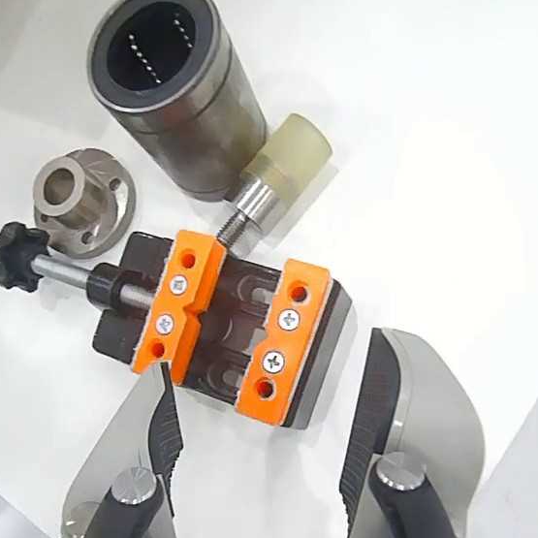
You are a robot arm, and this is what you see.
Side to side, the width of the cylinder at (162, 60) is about 0.048 m.
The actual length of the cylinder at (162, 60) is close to 0.076 m.
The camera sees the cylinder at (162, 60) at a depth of 0.179 m.
